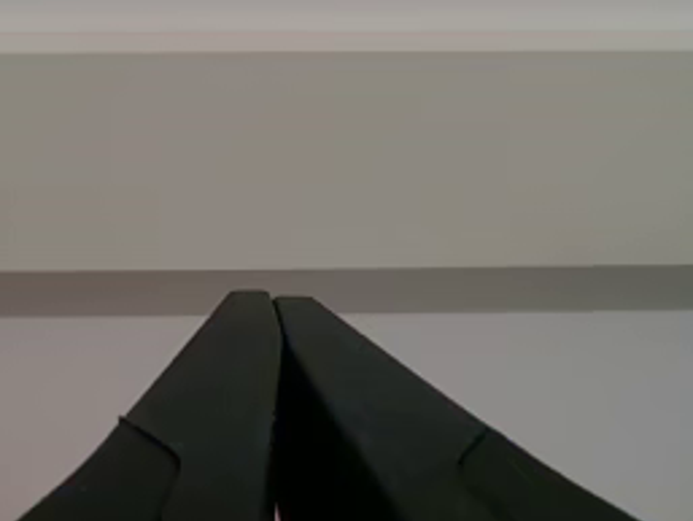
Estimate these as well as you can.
What distance separates pixel (651, 220) from the camera in mm? Digits only.
471
What distance separates pixel (36, 441) from the camera in mm? Digits only.
463
What distance separates pixel (4, 201) from the camera in mm? Digits only.
426
What distance separates pixel (486, 60) from the camera in mm? Digits only.
424
What distance separates pixel (241, 228) from the camera in mm? Digits only.
446
What distance separates pixel (581, 20) from the camera in mm? Digits only.
436
I'd like the distance from the camera to pixel (432, 155). In mm, please. Digits only.
442
